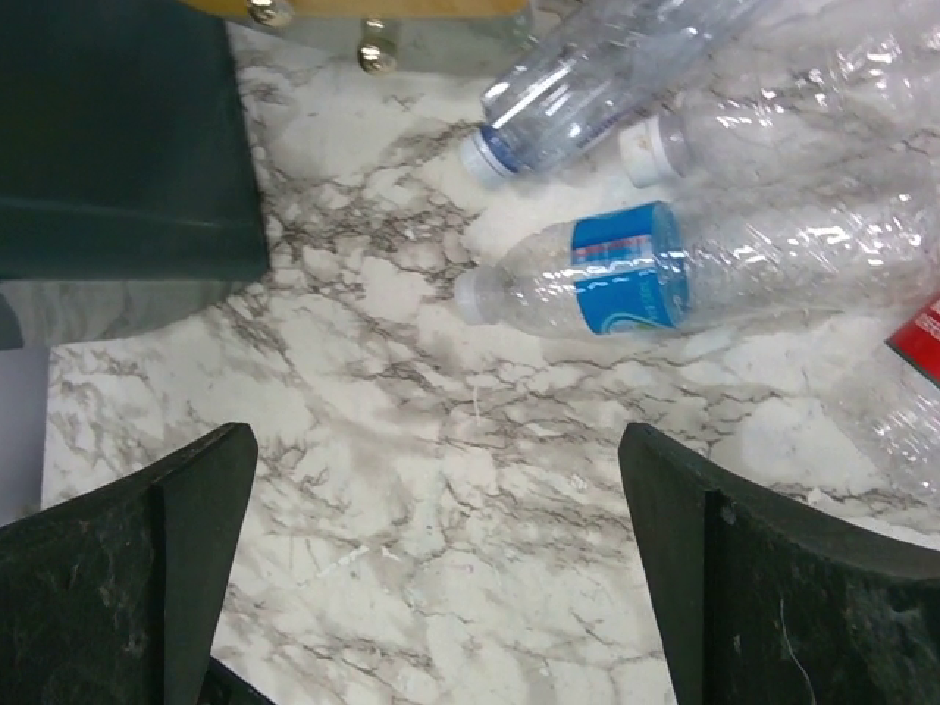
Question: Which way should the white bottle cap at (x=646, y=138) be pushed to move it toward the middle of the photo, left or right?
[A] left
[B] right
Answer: [A] left

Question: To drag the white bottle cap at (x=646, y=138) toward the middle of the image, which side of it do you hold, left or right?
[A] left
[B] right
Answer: [A] left

